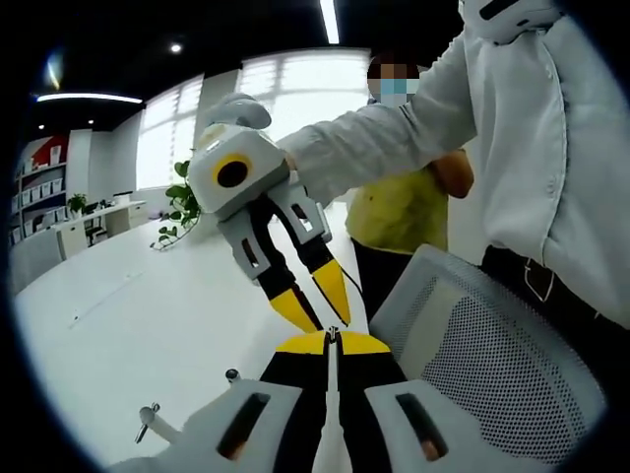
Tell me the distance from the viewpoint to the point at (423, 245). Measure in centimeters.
Depth: 28.7 cm.
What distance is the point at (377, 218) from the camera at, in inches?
I'd estimate 25.9 in.
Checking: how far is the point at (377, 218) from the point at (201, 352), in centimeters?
Roughly 59.5 cm in a straight line.
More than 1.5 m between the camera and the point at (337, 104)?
Yes
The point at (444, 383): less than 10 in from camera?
Yes
